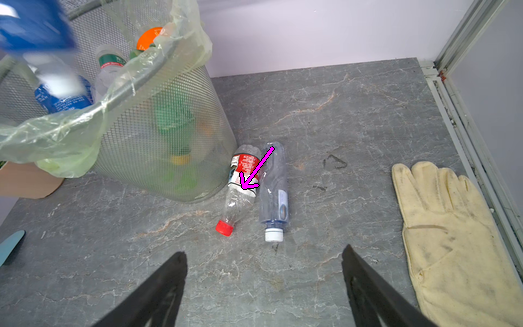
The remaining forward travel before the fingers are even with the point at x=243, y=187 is 231mm.
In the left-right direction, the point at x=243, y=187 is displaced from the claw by 37mm to the left.
